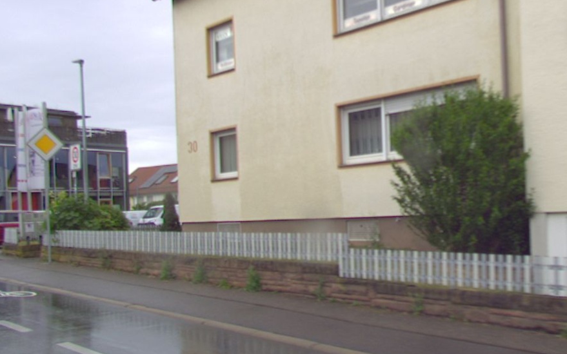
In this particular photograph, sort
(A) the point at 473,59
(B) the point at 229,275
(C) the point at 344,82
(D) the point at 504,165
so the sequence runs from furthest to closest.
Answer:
(C) the point at 344,82, (A) the point at 473,59, (B) the point at 229,275, (D) the point at 504,165

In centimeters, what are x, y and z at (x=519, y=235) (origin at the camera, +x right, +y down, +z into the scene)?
(369, 89, 964)

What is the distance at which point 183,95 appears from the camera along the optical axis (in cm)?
1923

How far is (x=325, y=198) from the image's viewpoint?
47.4 feet

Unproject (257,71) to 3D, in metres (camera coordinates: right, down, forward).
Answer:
(-0.60, -2.55, 16.46)

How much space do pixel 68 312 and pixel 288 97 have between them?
7.11m

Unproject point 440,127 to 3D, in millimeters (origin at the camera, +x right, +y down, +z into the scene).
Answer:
(2486, -776, 9998)

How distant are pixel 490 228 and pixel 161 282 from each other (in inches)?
222

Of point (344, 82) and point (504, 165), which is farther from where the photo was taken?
point (344, 82)

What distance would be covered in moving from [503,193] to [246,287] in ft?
13.7

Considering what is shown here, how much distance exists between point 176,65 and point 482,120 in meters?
11.8

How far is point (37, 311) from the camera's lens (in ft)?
59.1

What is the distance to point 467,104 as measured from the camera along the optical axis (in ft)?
33.7

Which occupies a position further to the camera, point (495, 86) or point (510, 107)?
point (495, 86)

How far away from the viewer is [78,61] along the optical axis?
917 inches

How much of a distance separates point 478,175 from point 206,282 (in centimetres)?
479

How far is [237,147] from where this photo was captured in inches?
671

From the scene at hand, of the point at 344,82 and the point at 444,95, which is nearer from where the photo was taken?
the point at 444,95

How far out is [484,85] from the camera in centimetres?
1115

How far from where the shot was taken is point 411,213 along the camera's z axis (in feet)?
34.5

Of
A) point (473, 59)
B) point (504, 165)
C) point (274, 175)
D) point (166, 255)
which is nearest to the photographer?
point (504, 165)

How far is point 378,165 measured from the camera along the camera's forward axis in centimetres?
1317

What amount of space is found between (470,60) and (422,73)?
3.71 ft
